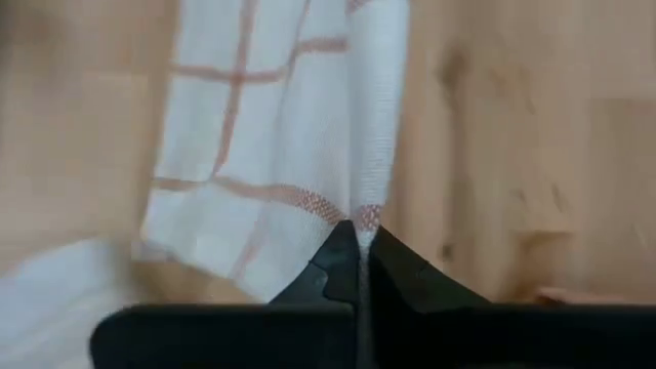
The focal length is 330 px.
Measured from the camera, the point at [601, 83] is 20.2 cm away.
In this image, the depth of the point at [40, 76] is roughly 20.9 cm.
The estimated depth of the point at [483, 250] from the camera is 19.7 cm.
